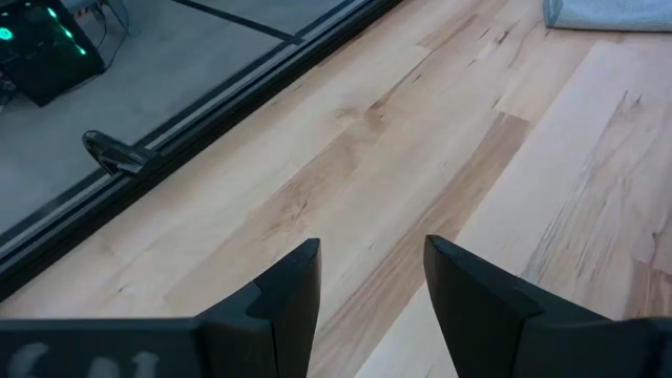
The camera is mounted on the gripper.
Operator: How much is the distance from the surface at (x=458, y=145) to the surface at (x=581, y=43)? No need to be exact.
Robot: 19 cm
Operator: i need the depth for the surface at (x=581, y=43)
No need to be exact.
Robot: 34 cm
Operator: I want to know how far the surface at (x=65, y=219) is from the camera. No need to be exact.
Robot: 26 cm
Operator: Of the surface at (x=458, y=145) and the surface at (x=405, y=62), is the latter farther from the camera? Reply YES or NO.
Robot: YES
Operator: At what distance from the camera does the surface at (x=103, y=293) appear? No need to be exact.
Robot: 24 cm
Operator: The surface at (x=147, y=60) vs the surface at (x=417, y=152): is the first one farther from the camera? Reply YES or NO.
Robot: YES
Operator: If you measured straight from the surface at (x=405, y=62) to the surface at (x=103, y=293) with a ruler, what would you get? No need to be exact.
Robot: 34 cm
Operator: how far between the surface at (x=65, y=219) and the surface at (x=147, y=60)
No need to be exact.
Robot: 235 cm
